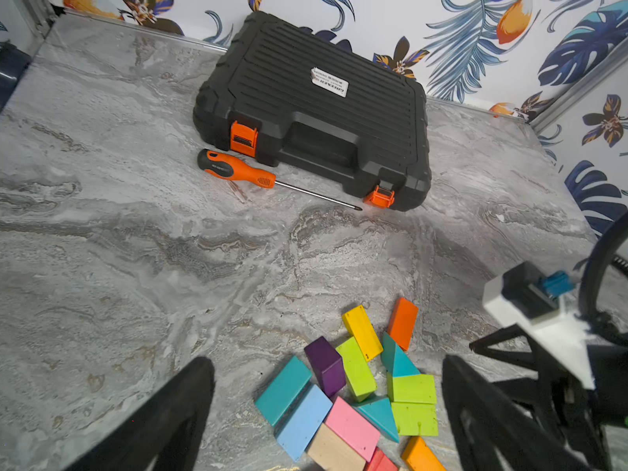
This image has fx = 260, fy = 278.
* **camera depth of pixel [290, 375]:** 30.4 centimetres.
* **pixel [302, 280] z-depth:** 36.7 centimetres.
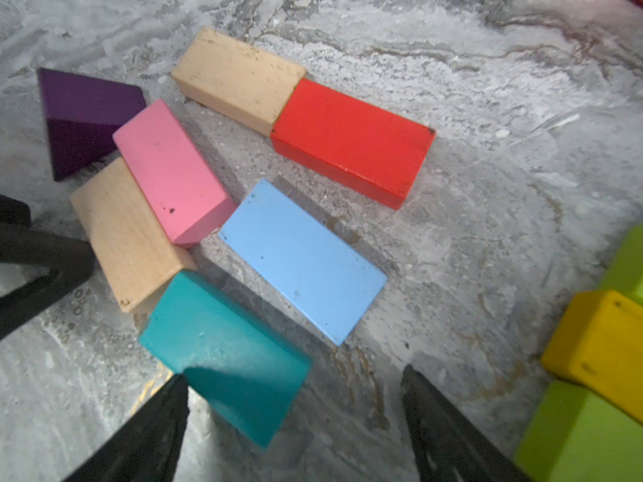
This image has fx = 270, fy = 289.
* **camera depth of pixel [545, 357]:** 9.9 centimetres.
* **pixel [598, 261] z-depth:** 10.9 centimetres.
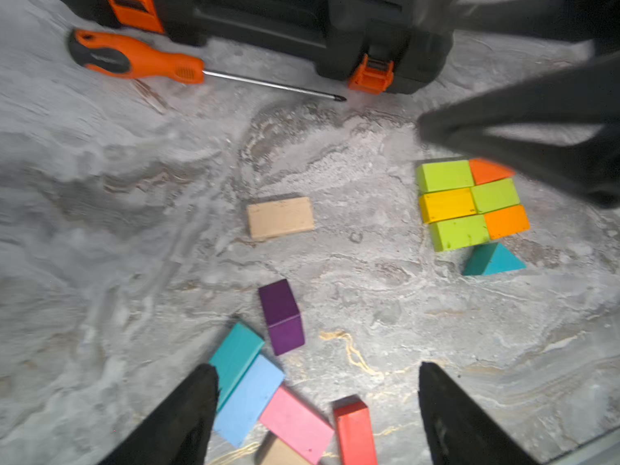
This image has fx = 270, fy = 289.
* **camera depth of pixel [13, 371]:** 21.8 centimetres.
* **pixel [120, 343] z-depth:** 23.3 centimetres.
